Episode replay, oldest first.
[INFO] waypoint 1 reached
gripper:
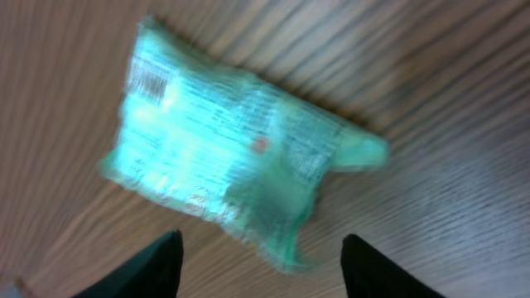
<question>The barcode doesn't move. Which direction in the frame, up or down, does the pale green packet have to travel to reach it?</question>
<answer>up</answer>
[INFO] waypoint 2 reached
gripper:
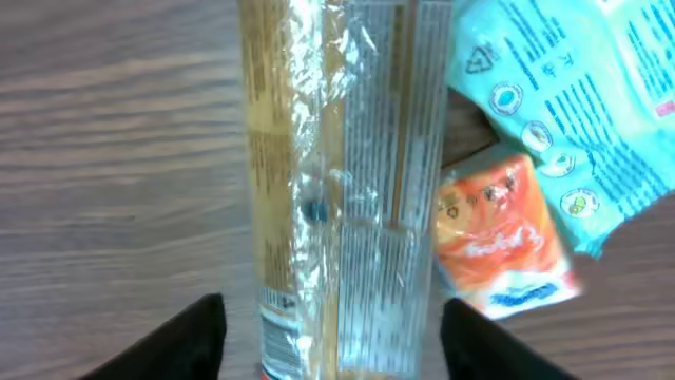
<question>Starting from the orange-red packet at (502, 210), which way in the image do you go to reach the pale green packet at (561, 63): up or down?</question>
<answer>up</answer>
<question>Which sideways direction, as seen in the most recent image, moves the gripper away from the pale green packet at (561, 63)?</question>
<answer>left</answer>
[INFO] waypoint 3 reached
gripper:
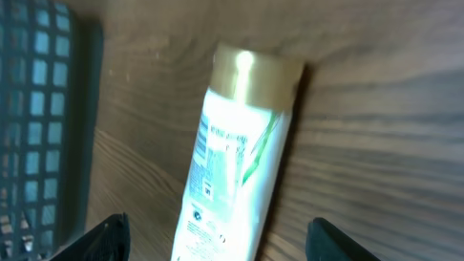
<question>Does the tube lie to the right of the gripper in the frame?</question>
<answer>Yes.</answer>
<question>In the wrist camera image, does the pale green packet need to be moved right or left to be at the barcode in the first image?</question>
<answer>left</answer>
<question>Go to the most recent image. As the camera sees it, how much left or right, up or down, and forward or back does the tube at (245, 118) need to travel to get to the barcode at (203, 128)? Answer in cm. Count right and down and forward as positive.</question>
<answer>(-2.3, +0.6, +2.1)</answer>
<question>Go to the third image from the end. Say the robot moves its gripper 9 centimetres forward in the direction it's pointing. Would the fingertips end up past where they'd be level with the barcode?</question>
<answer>Yes.</answer>
